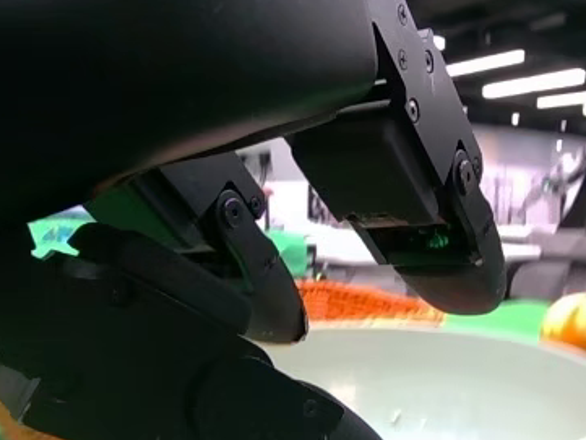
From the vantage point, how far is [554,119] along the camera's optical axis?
6.063 m

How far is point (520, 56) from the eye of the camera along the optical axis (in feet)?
19.664

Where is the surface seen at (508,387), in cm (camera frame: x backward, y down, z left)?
(-32.7, 9.0, -11.6)

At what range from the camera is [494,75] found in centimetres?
598.7

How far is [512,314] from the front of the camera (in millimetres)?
836

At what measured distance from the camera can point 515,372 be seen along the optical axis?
1.070 feet

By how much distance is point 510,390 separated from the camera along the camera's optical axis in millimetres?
325

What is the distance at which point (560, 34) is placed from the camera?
598.8 centimetres

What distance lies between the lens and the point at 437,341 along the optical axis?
0.354 m

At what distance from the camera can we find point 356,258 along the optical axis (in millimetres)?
1246
